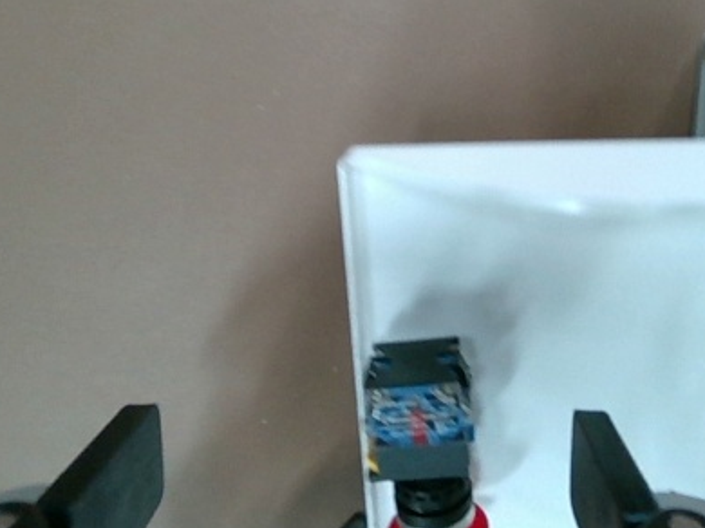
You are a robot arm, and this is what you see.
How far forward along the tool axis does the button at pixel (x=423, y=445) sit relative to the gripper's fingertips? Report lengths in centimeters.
5.3 cm
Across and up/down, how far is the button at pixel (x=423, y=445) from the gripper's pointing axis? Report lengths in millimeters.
right 13 mm; down 33 mm
